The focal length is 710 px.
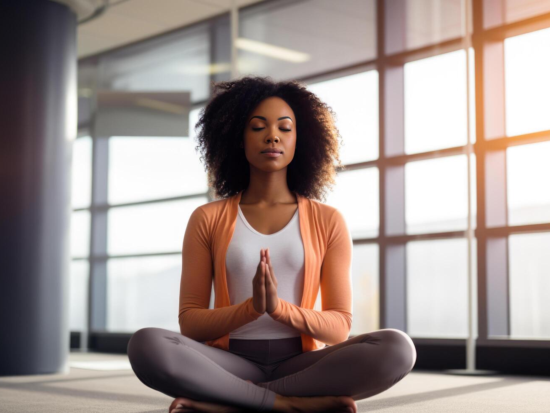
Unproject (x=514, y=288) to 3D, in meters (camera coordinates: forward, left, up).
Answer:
(4.78, -1.61, -0.55)

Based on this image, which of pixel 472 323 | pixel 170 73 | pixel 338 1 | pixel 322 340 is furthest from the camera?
pixel 170 73

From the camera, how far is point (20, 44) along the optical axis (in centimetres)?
454

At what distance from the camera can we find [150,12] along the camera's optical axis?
6.54 meters

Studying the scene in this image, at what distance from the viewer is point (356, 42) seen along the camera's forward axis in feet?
18.2

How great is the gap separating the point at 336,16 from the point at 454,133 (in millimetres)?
1428

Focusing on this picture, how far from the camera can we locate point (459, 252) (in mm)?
4936

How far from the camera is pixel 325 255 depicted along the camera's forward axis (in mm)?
2247

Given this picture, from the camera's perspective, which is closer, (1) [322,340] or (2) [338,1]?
(1) [322,340]

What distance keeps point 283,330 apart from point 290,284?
0.47 ft

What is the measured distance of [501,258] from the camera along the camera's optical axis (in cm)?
480

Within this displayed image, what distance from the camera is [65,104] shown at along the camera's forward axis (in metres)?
4.70

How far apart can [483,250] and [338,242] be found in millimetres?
2845

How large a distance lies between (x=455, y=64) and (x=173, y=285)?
11.4 feet

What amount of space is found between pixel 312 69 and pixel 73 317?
389 cm

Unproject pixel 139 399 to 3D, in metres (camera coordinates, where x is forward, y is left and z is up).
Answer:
(3.19, 0.61, -0.87)

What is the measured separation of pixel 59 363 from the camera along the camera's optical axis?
4.57 meters

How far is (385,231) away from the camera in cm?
531

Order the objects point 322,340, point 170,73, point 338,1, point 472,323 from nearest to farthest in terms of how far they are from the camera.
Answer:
1. point 322,340
2. point 472,323
3. point 338,1
4. point 170,73

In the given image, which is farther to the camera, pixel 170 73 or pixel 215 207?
pixel 170 73

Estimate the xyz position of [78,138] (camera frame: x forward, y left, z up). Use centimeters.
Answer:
(772, 213, 74)

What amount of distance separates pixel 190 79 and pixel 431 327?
3.35 m

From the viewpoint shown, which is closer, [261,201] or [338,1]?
[261,201]
